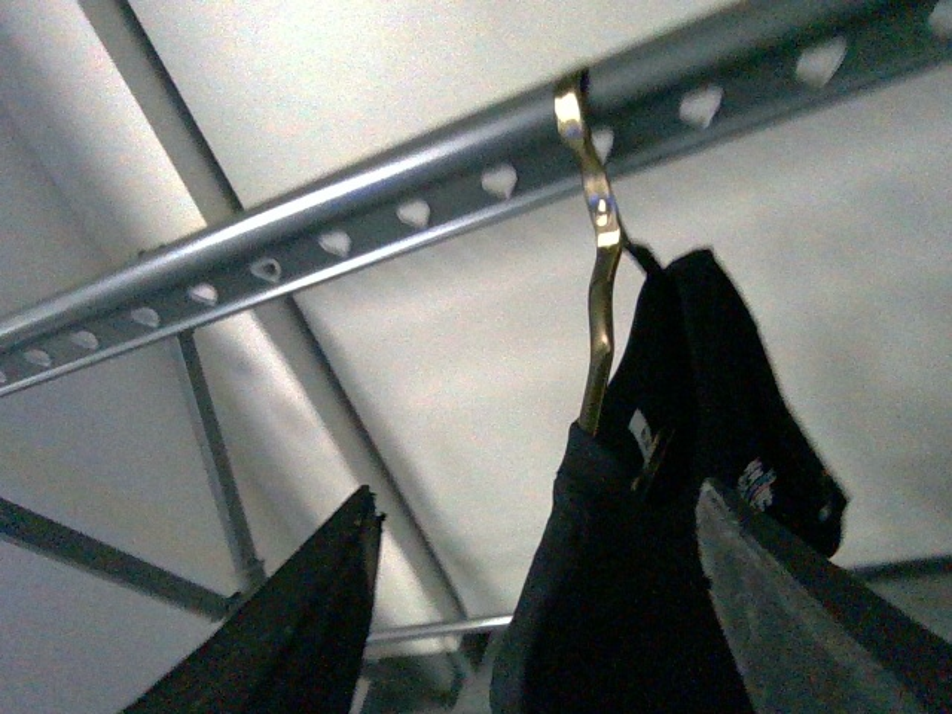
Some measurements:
1. Does the ray from the fingers go within 2 inches of the rail at (372, 210)? (Y/N)
N
